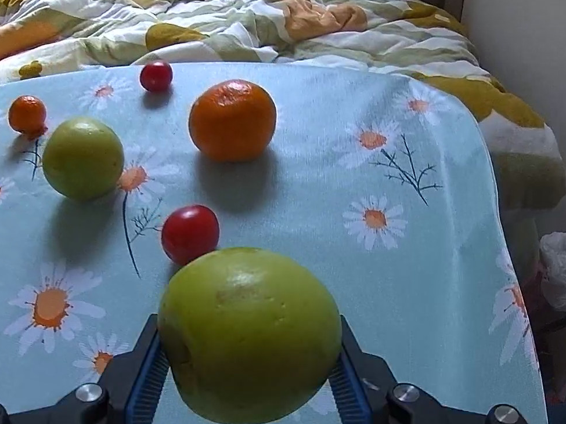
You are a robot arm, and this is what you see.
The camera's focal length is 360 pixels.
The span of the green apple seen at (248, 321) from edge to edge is 4.7 cm.
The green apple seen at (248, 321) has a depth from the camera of 8.1 cm.
